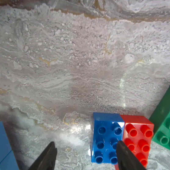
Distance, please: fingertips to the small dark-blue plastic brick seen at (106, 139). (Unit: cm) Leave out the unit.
2.5
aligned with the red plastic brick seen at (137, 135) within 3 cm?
no
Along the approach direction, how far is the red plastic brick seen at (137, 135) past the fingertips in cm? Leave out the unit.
1.4
